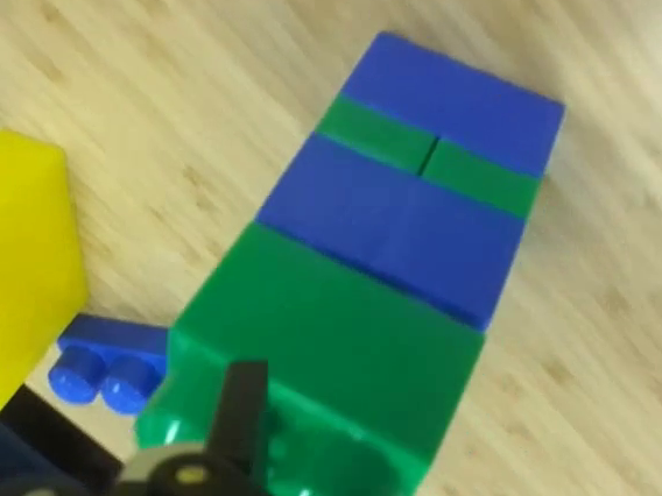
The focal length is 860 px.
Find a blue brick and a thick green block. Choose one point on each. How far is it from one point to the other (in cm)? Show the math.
Blue brick: at (427, 90), depth ~ 25.9 cm
Thick green block: at (359, 128), depth ~ 24.6 cm
Difference across the image ~ 2.5 cm
Depth difference = 25.9 - 24.6 = 1.3 cm
Straight-line distance = sqrt(difference across the image**2 + depth difference**2) = sqrt(2.5**2 + 1.3**2) = 2.8 cm
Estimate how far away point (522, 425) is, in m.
0.39
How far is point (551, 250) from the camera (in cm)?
31.2
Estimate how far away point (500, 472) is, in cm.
41.7
